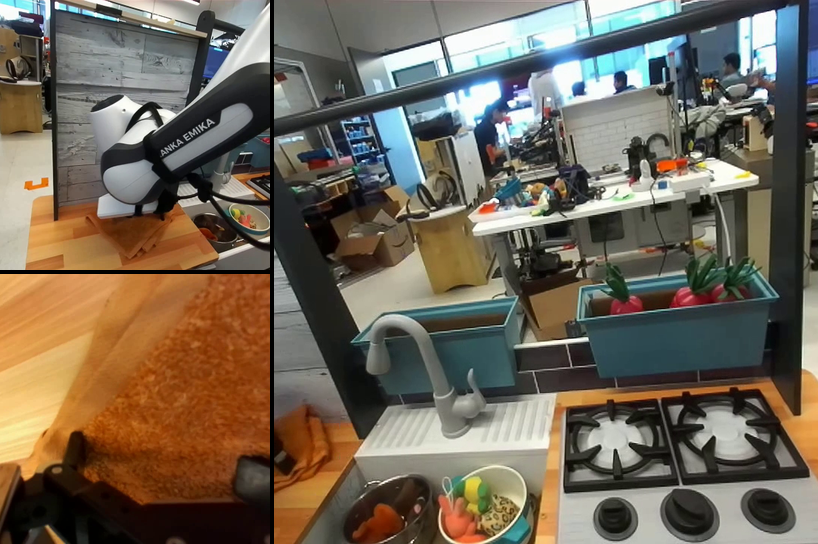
What depth does the camera see the bench near x=23, y=354 at? [millimetres] -> 148 millimeters.
What depth does the camera see the orange cloth near x=232, y=383 at? [millimetres] -> 116 millimeters.
What depth does the camera see point x=119, y=528 at? [millimetres] -> 76 millimeters.
What depth does the camera see point x=75, y=466 at? [millimetres] -> 117 millimeters.
What depth does the camera see point x=4, y=398 at? [millimetres] -> 168 millimeters.
What depth does the camera see point x=125, y=379 at? [millimetres] -> 130 millimeters.
